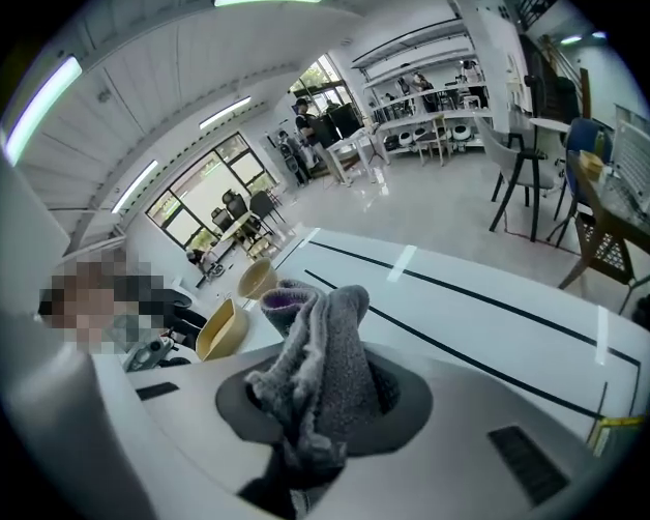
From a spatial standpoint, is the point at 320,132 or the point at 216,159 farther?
the point at 216,159

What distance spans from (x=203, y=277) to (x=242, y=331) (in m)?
4.889

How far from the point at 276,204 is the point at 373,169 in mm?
2801

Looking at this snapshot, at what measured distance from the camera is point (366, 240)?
30.6cm

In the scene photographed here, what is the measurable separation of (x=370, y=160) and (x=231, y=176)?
3.984 metres

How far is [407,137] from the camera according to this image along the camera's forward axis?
7.504 ft

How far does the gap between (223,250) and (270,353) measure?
502.3cm

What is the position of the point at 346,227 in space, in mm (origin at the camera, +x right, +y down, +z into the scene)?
(276, -425, 2007)

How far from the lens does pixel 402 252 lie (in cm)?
24.3

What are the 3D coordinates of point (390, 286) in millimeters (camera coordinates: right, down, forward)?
(97, 39, 219)

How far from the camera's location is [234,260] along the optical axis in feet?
11.226

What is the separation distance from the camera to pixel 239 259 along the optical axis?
327.1 centimetres

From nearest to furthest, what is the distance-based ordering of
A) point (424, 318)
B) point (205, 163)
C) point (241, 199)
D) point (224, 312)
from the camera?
point (424, 318)
point (224, 312)
point (241, 199)
point (205, 163)

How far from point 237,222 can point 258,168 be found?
345.1 centimetres

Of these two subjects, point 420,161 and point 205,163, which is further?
point 205,163

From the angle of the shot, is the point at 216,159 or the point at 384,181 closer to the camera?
the point at 384,181

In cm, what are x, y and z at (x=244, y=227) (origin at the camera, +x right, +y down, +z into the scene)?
(-133.0, -54.3, 241.2)

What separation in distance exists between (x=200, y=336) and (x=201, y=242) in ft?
16.182

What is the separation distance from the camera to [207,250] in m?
3.995

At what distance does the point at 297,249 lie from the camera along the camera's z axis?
43.3 cm

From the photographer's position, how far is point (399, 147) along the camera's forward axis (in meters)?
2.460

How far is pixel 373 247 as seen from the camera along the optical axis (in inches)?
11.28

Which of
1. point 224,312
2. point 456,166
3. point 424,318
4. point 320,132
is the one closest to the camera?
point 424,318
